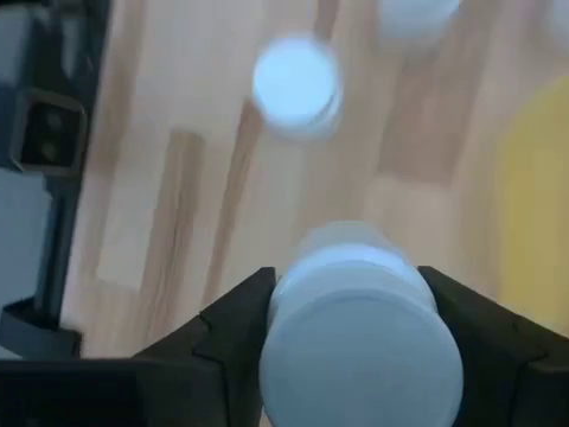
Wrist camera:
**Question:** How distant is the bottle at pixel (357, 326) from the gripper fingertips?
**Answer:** 45 mm

